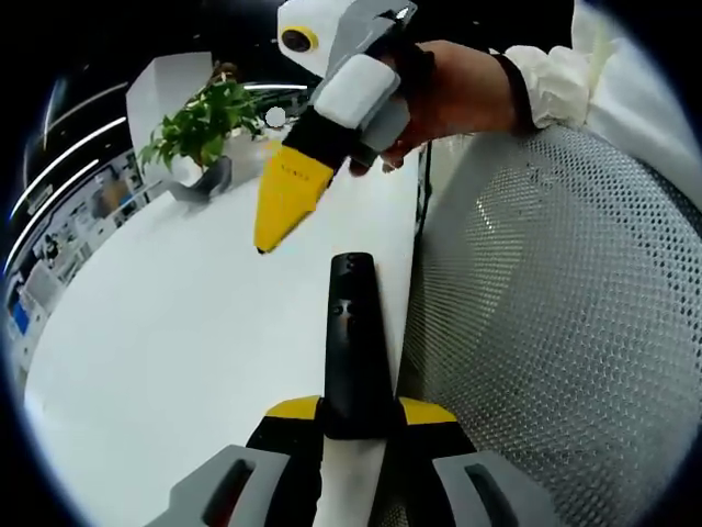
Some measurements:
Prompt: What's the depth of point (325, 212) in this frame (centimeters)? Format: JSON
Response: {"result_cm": 30.3}

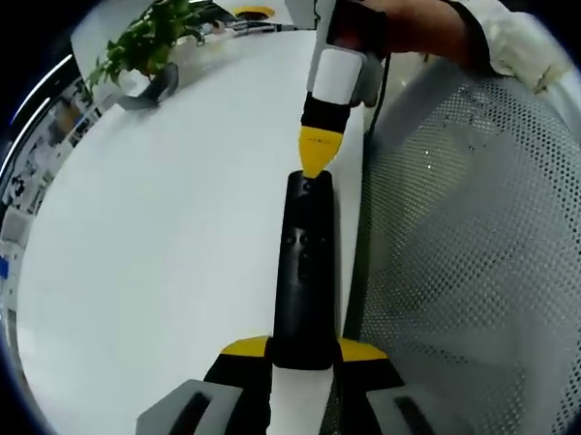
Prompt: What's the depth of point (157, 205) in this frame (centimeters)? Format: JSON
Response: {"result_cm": 19.2}

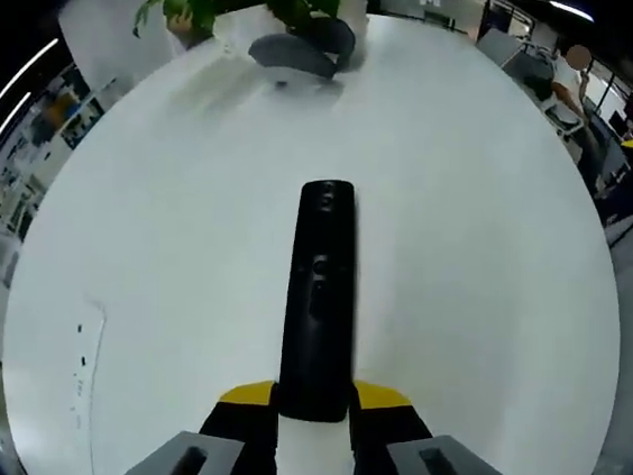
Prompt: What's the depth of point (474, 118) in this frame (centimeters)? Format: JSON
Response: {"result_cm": 23.1}

